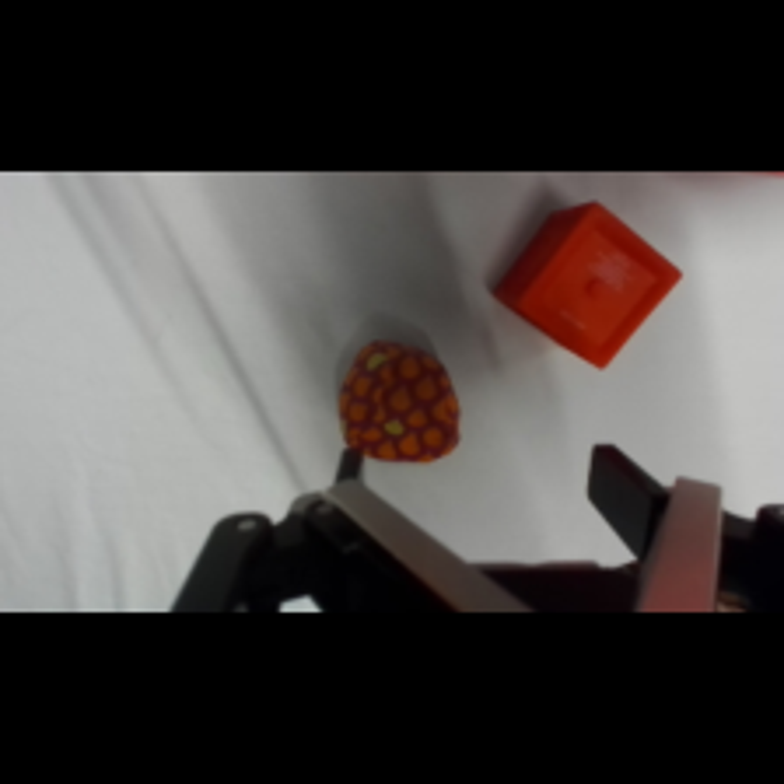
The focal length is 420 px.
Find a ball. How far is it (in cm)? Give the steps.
Position in the image: (397, 400)
Edge pixels: (399, 344), (399, 460)
Apparent span = 460 − 344 = 116 px
Physical span ≈ 6.2 cm
Distance from the camera = focal length × physical span / apparent span = 420 × 6.2 / 116 = 22.4 cm
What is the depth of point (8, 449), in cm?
26.8
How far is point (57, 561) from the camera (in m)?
0.294
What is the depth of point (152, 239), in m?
0.232
